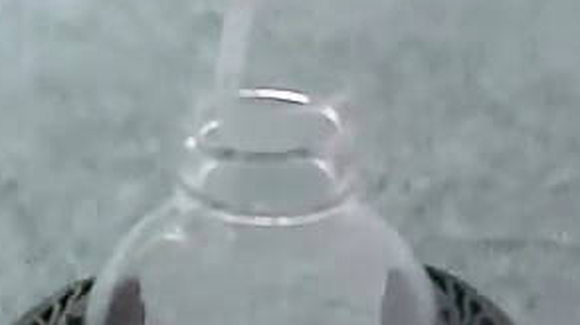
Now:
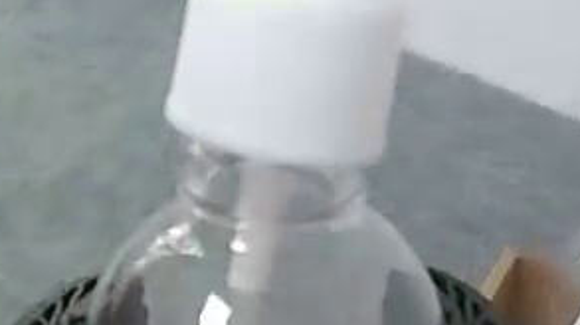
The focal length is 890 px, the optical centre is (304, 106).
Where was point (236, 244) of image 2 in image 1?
moved
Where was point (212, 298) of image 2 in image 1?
moved
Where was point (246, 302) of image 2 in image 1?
moved
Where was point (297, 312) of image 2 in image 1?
moved
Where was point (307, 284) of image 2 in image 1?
moved
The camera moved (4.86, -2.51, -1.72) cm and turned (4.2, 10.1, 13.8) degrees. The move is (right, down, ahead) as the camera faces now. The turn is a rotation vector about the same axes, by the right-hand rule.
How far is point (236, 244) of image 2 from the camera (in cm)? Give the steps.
In image 1: it moved, so can't triangulate
Estimated depth ≈ 9.3 cm
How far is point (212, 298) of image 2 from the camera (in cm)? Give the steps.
In image 1: it moved, so can't triangulate
Estimated depth ≈ 9.5 cm
